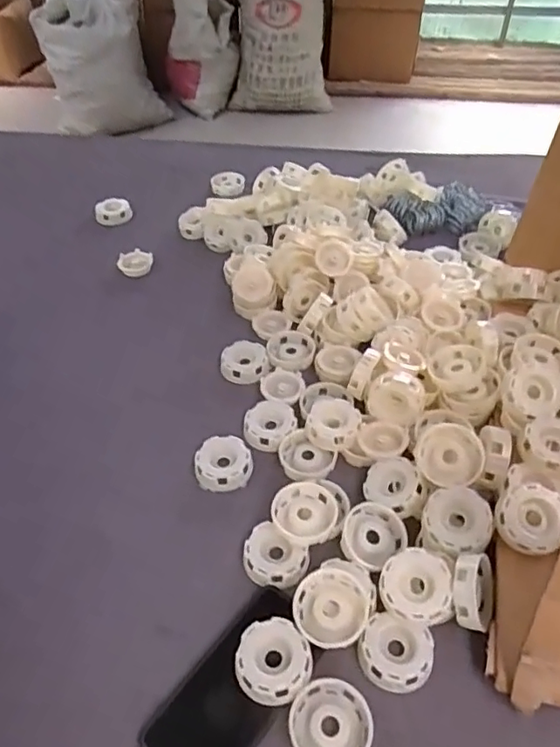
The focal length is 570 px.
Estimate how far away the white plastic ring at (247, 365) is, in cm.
72.6
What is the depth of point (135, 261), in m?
0.888
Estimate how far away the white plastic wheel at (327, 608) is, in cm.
48.8
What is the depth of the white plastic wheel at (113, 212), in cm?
101.5
